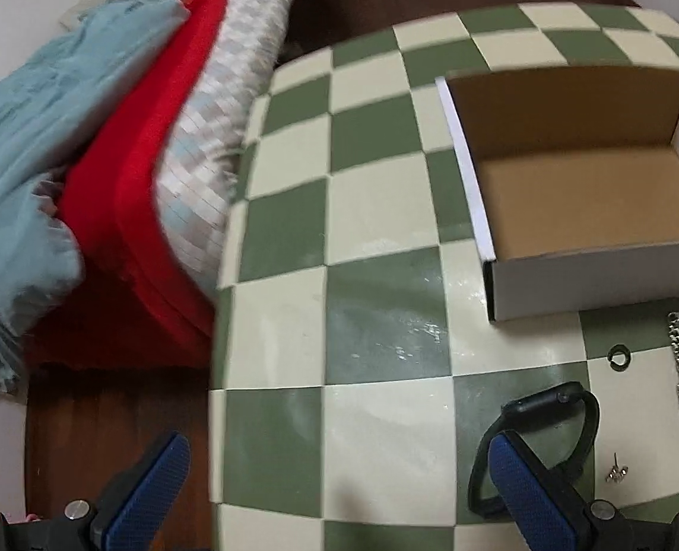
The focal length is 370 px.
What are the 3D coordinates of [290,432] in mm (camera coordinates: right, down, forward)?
(-30, 94, 205)

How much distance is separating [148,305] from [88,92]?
0.41m

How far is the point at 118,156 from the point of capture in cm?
38.2

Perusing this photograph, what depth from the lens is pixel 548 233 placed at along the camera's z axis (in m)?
0.19

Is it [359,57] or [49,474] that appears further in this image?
[49,474]

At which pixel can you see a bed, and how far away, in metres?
[126,173], 0.348 metres

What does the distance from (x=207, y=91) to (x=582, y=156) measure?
0.44 metres

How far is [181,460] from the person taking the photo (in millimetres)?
92

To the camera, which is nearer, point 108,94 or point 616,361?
point 616,361

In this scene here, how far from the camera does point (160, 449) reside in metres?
0.09

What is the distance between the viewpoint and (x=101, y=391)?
3.241ft

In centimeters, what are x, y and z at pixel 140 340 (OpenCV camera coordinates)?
(-32.1, 9.6, 51.7)

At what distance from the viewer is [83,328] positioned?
19.66 inches

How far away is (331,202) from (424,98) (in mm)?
126

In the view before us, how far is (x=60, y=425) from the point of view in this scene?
104.3cm

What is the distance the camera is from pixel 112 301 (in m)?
0.43

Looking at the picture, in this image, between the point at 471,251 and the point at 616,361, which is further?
the point at 471,251

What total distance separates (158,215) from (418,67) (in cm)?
29.3
